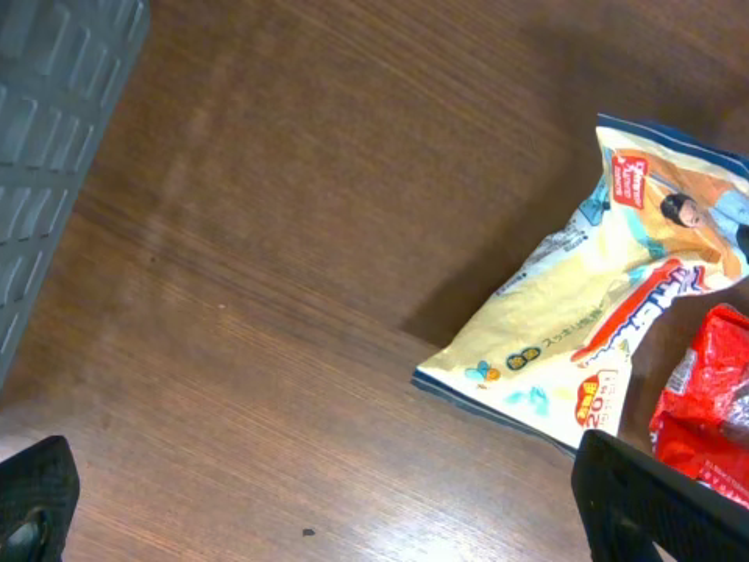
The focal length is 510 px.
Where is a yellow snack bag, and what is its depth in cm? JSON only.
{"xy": [687, 219], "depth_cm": 23.6}
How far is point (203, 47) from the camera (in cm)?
30.2
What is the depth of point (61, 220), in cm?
28.9
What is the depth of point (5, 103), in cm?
17.6
